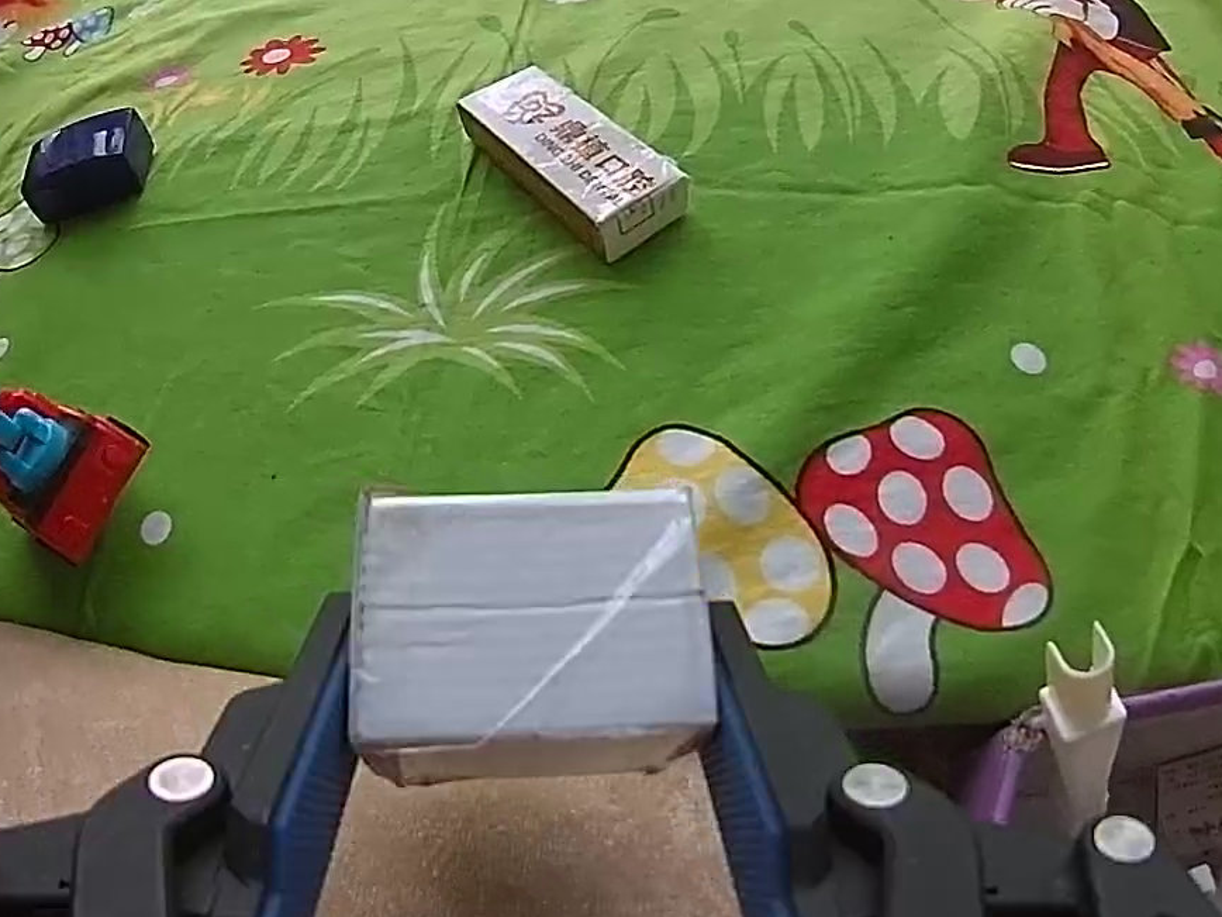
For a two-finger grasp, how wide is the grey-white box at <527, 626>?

Just about 4.4 centimeters.

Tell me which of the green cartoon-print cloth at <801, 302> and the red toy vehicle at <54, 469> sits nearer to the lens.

The red toy vehicle is nearer.

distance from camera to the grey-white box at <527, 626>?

Its depth is about 10.2 centimeters.

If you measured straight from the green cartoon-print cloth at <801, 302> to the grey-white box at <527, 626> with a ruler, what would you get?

Approximately 14.4 centimeters.

